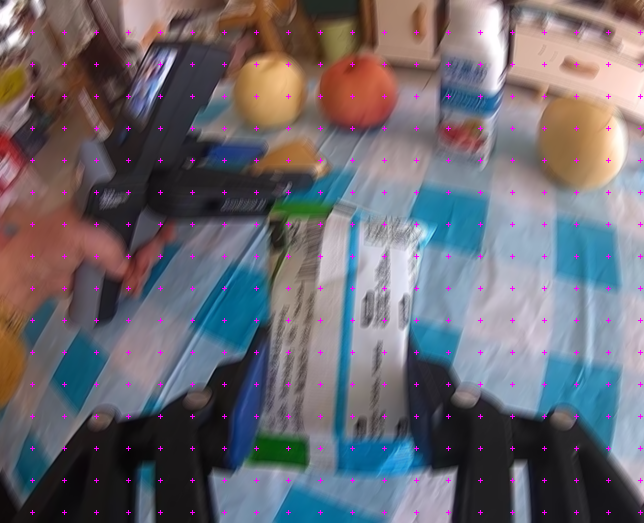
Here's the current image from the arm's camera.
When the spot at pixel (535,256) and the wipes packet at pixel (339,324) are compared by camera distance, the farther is the spot at pixel (535,256).
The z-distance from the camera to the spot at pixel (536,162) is 242 millimetres.
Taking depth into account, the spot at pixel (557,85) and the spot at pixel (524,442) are 1379 millimetres apart.
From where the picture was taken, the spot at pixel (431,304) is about 194 millimetres away.
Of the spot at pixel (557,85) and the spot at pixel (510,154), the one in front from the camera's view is the spot at pixel (510,154).
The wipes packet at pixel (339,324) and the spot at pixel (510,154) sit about 245 millimetres from each other.
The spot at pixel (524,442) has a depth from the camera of 62 millimetres.
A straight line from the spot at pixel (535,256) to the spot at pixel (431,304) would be 83 millimetres long.
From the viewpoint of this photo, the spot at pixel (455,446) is 63 millimetres away.
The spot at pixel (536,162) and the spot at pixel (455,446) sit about 271 millimetres from each other.
